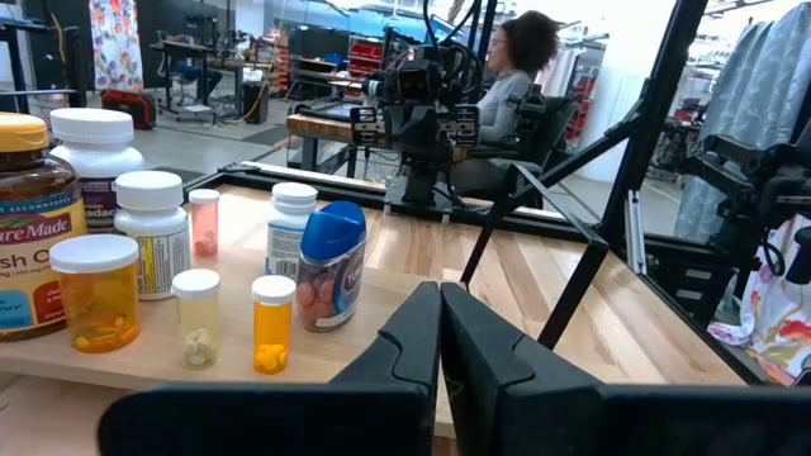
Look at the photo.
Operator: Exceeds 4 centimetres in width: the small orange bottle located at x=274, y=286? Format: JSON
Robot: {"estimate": false}
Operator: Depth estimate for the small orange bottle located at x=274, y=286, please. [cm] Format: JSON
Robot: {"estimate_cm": 25.6}
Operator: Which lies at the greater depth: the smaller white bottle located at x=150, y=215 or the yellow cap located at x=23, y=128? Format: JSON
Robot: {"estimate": "smaller white bottle"}
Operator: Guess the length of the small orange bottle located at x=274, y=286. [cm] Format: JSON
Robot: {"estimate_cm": 6.4}
